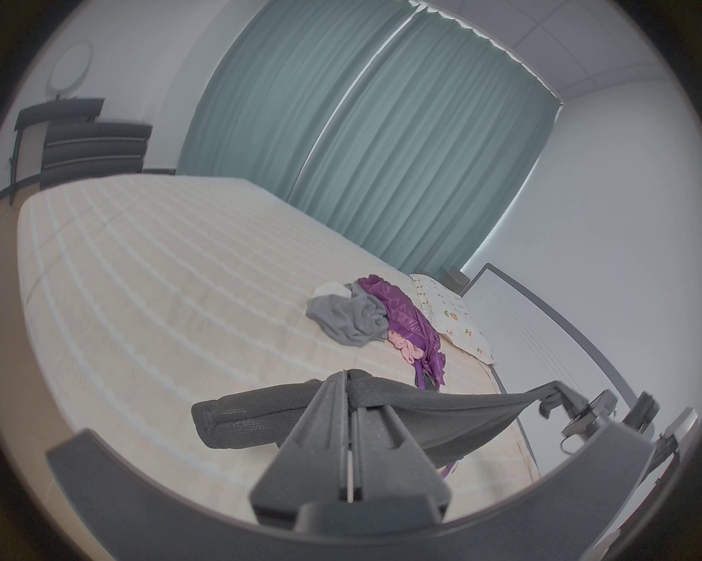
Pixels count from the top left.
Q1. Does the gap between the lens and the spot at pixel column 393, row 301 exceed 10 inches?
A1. Yes

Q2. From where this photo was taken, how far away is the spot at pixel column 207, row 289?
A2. 14.2 inches

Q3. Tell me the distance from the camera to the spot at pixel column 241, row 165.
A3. 59.4 inches

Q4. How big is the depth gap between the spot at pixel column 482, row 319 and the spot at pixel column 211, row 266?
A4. 24.7 inches

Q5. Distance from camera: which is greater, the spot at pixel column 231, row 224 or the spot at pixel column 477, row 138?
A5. The spot at pixel column 477, row 138

